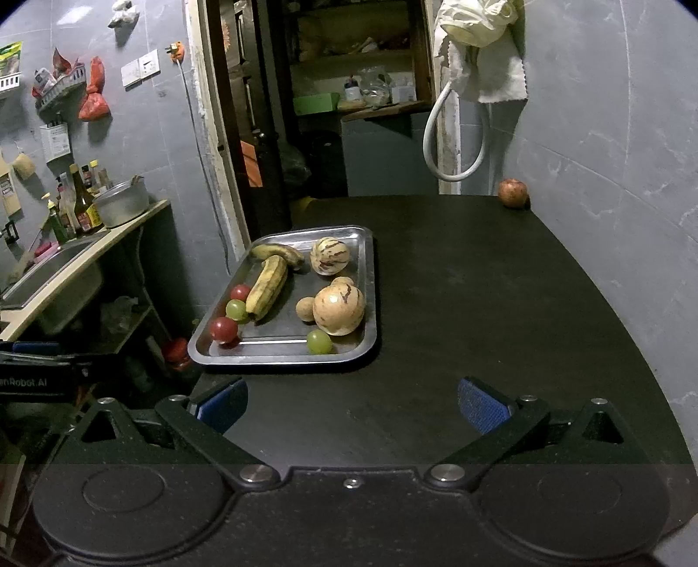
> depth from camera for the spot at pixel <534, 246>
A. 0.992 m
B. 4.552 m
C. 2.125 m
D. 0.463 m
D
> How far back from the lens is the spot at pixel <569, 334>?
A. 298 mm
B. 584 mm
A
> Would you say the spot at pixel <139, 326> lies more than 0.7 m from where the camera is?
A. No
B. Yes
B
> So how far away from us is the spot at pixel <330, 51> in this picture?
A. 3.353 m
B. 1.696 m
B
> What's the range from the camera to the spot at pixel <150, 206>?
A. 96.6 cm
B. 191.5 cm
A
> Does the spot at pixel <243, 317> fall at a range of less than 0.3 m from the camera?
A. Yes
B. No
B
